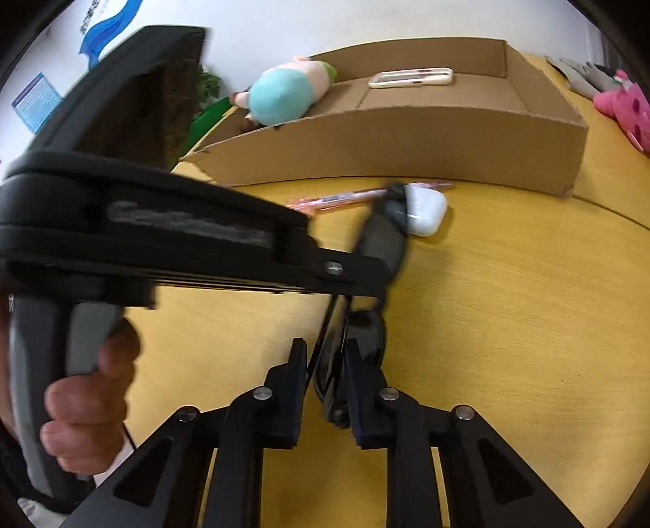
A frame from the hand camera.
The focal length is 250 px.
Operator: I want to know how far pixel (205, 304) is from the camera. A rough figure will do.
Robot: 23 cm
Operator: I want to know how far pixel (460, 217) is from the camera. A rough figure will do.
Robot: 17 cm
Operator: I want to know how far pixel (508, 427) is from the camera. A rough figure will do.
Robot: 9 cm
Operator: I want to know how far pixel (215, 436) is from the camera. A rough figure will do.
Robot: 6 cm
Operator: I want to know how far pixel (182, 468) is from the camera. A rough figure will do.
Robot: 4 cm
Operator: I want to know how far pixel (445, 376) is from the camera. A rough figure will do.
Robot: 13 cm
